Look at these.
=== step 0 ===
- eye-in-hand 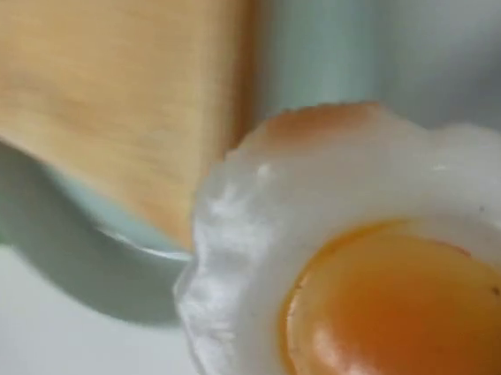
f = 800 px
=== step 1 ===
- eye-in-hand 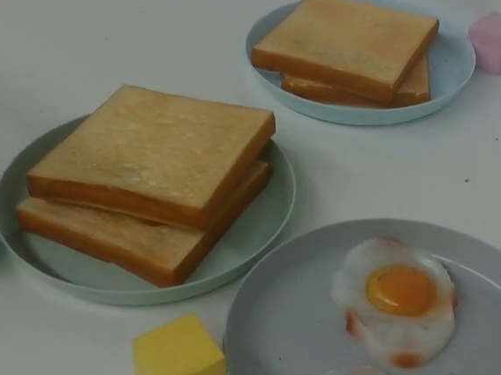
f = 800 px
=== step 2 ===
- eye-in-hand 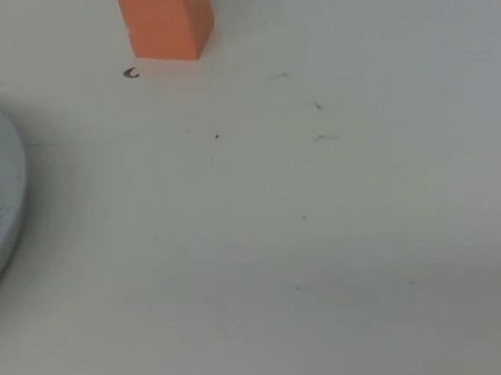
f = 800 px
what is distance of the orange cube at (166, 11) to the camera 0.392 meters
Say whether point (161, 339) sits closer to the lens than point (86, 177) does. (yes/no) Yes
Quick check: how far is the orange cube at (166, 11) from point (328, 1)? 0.095 meters
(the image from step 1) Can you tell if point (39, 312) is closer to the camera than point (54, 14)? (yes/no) Yes
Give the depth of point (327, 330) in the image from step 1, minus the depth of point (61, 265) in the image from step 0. 0.176 meters
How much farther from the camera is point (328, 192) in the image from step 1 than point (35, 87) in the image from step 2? 0.123 meters
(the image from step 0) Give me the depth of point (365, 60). 0.189 meters
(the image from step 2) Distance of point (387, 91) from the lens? 0.372 meters
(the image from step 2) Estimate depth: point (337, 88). 0.379 meters
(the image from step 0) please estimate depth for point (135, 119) 0.223 meters
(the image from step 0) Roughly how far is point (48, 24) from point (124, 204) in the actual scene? 0.057 meters
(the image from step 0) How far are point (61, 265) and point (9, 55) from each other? 0.069 meters
